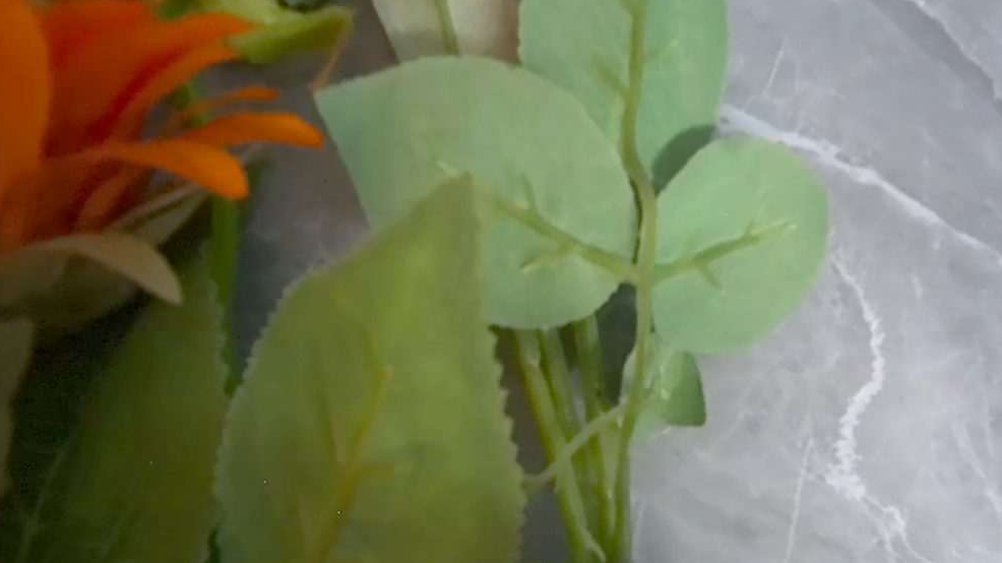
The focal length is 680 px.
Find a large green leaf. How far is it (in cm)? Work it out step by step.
Position in the image: (435, 120)
Edge pixels: (371, 75), (618, 283)
Apparent size = √((618 - 371)² + (283 - 75)²) = 323 px
True size ≈ 4.1 cm
Depth = focal length · true size / apparent size = 680 · 4.1 / 323 = 8.6 cm
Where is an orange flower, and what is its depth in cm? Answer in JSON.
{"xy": [43, 86], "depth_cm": 6.6}
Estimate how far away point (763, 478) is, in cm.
12.7
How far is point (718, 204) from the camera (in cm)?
10.4
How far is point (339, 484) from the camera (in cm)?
7.5
